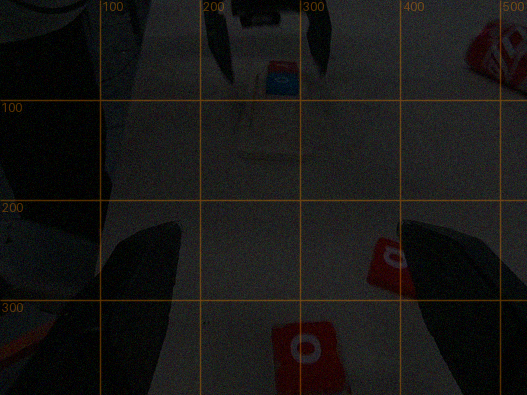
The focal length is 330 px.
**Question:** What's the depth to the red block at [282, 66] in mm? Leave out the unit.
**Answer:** 341

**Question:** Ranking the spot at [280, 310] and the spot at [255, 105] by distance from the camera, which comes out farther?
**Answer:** spot at [255, 105]

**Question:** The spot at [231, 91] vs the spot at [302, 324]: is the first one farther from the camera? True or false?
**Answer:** True

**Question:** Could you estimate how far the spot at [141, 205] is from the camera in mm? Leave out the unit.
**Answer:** 220

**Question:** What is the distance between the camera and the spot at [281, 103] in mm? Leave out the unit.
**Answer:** 307

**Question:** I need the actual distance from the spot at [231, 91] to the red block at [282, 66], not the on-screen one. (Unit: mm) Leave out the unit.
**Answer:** 66

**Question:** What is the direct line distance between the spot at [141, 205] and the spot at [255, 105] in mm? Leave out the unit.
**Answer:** 144

